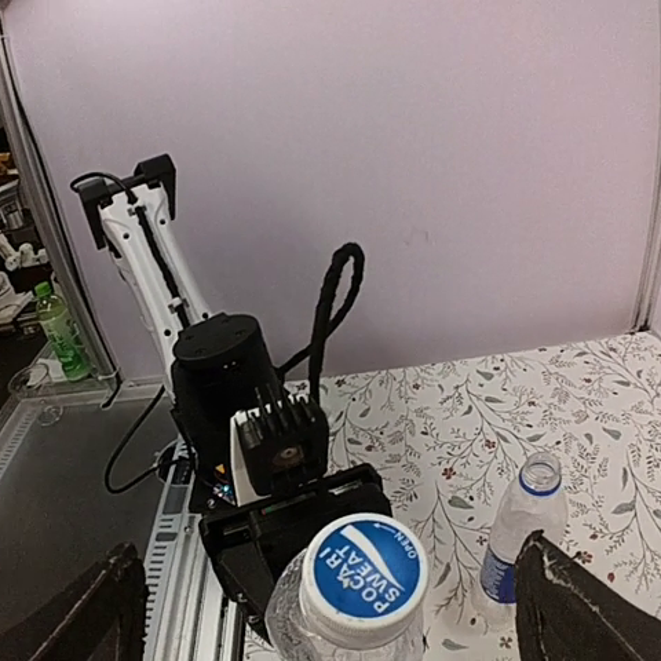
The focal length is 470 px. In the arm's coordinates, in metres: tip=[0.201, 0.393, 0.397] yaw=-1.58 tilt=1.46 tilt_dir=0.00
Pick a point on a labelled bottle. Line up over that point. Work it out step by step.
Labelled bottle: pixel (533, 506)
Where the gripper would land: (331, 576)
Error right in the image ≈ 0.118 m
Error up in the image ≈ 0.125 m
Image right, in the arm's axes = (cos(yaw), sin(yaw)) = (cos(-1.58), sin(-1.58)) = (-0.009, -1.000)
Image up, in the arm's axes = (-sin(yaw), cos(yaw)) = (1.000, -0.009)
Move = error right × image right + error up × image up = 0.118 × (-0.009, -1.000) + 0.125 × (1.000, -0.009) = (0.124, -0.119) m
Target = tip + move = (0.201, 0.393) + (0.124, -0.119) = (0.325, 0.274) m
Distance to move = √(0.124² + (-0.119)²) = 0.172 m
Lined up already (within 0.02 m)? 0.172 ≥ 0.02, so no
